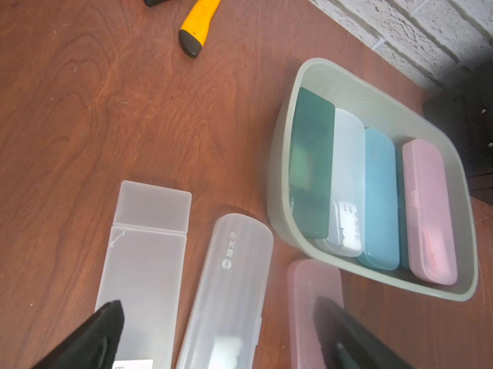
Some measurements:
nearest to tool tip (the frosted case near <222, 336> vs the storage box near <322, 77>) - The frosted case
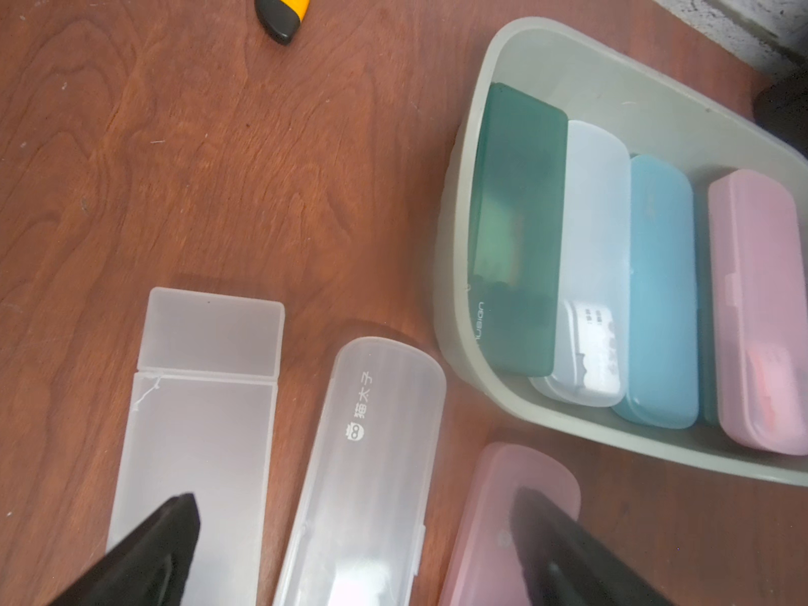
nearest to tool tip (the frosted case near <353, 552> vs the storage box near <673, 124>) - The frosted case
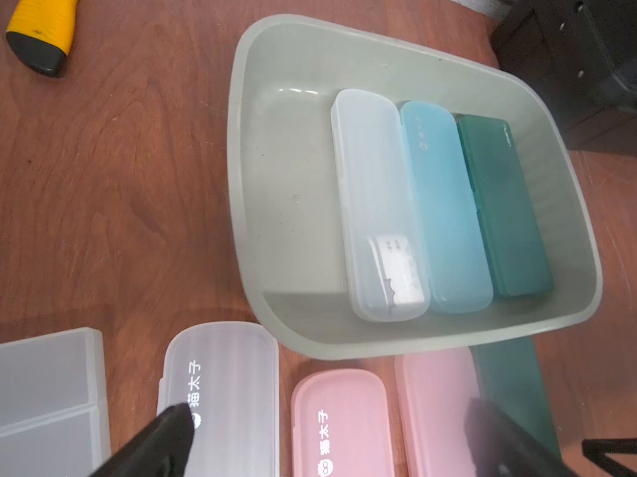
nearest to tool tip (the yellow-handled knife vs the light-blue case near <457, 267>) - The light-blue case
